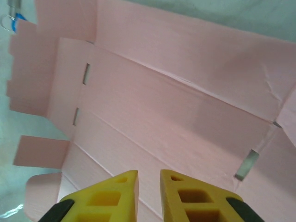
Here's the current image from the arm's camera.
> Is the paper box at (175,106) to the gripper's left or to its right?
Right
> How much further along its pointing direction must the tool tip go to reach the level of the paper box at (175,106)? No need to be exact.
Approx. 5 cm
